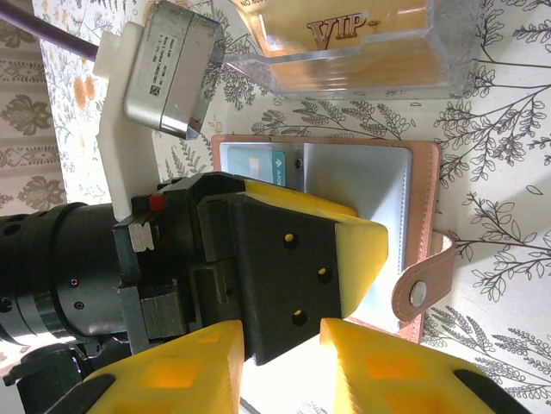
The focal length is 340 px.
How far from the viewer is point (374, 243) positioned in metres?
0.129

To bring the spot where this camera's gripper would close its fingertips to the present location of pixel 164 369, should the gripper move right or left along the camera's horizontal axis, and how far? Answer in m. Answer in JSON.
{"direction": "left", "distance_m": 0.025}

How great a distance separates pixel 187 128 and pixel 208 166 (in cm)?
15.5

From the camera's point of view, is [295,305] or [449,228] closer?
[295,305]

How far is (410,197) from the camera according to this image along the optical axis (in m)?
0.158

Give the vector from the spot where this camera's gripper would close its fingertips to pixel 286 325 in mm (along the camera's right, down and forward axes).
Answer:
(2, 5, 23)

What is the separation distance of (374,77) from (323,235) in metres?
0.082

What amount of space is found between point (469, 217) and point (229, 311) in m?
0.109

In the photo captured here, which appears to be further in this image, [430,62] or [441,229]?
[441,229]

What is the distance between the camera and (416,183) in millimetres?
156

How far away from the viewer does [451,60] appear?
12.6 centimetres

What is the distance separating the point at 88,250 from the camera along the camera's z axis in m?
0.125

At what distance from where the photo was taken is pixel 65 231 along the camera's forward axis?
0.131 metres

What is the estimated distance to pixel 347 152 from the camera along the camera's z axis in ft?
0.589

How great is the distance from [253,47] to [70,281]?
16.6cm

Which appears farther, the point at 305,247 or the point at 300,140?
the point at 300,140

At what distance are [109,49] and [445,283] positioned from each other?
0.164 metres

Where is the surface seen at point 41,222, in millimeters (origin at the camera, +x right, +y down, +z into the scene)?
(-95, 7, 133)

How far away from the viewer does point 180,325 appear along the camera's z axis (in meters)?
0.105

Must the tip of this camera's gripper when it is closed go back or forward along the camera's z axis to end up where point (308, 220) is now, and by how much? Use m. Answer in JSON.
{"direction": "forward", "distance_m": 0.019}

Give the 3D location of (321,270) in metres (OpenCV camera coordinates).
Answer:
(0.015, 0.023, 0.119)

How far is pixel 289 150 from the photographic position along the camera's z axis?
203mm

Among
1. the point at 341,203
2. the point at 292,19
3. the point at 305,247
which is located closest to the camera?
the point at 305,247

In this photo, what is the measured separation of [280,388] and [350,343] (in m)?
0.223

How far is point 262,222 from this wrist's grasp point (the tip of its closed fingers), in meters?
0.035

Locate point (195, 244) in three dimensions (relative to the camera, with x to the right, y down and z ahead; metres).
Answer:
(-0.030, 0.014, 0.121)

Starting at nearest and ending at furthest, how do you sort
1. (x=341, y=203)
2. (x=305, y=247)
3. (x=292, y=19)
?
(x=305, y=247) → (x=292, y=19) → (x=341, y=203)
